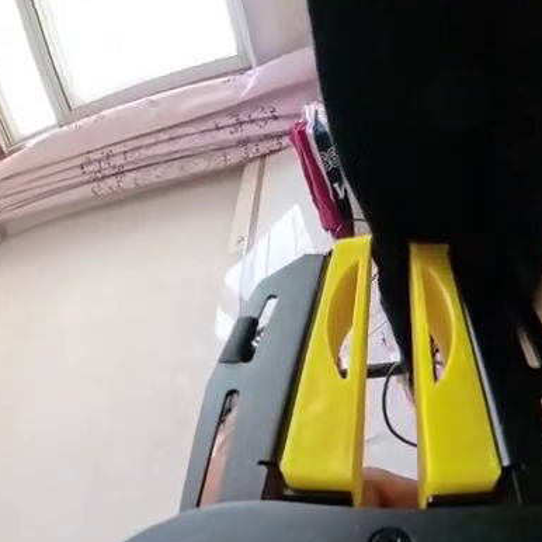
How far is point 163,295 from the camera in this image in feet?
7.120

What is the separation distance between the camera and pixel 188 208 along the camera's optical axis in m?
2.796

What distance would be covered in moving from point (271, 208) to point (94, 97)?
2.132m

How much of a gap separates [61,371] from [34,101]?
2.513 meters

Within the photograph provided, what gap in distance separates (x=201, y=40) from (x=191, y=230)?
156.4cm

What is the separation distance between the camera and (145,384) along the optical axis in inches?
68.84

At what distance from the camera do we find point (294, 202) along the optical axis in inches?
89.35

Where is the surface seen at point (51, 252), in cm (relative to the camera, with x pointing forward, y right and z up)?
(300.5, -177.1, 12.5)

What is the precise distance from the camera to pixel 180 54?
294.4cm

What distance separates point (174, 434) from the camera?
1.511 m

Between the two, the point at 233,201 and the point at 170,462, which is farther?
the point at 233,201

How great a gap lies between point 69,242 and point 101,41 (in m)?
1.607

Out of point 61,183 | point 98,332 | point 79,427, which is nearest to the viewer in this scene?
point 79,427

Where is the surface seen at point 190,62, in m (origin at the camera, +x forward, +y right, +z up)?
(2.999, -0.732, 1.659)

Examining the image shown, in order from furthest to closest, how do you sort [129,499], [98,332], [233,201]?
1. [233,201]
2. [98,332]
3. [129,499]

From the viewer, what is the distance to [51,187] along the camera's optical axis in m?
3.307

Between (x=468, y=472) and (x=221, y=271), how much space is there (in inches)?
82.66

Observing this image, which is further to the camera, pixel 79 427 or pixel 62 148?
pixel 62 148

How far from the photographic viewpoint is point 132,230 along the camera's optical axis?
2.829 m

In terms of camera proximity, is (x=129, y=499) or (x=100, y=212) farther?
(x=100, y=212)

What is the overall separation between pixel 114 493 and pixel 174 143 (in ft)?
7.732

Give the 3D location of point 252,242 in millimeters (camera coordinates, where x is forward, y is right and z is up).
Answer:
(2142, -104, 154)

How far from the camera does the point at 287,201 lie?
231.5cm
